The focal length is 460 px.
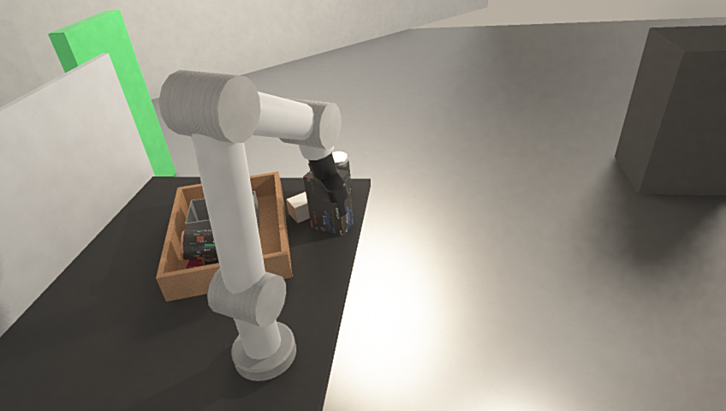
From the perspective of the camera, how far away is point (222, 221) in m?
0.732

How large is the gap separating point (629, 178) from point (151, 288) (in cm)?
240.7

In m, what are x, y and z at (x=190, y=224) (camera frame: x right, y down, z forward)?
(-0.456, 0.051, 1.225)

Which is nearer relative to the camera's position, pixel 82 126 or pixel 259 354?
pixel 259 354

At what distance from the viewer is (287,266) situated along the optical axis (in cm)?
111.4

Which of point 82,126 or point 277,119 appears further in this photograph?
point 82,126

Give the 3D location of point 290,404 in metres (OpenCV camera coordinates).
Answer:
(-0.134, 0.367, 0.856)

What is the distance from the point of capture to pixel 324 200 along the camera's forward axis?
121.5 cm

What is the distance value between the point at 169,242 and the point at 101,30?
1.631 metres

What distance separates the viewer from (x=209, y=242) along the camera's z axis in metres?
1.128

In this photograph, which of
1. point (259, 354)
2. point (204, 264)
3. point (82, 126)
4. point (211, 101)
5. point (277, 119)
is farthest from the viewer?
point (82, 126)

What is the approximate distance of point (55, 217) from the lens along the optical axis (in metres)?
1.188

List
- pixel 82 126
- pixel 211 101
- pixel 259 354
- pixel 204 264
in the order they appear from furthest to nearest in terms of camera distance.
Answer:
pixel 82 126 > pixel 204 264 > pixel 259 354 > pixel 211 101

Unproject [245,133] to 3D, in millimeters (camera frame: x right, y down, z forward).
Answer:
(-172, -106, 677)

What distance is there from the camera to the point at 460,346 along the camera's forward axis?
5.583 feet

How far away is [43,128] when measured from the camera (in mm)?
1147

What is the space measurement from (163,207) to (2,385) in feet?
2.044

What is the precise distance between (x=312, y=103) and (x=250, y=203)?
291 millimetres

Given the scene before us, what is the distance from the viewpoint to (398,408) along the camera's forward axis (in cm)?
152.0

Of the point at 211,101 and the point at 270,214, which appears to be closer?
the point at 211,101

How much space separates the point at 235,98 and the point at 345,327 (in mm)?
1330

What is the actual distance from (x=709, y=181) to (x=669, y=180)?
18.1 centimetres

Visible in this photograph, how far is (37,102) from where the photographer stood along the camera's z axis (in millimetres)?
1128
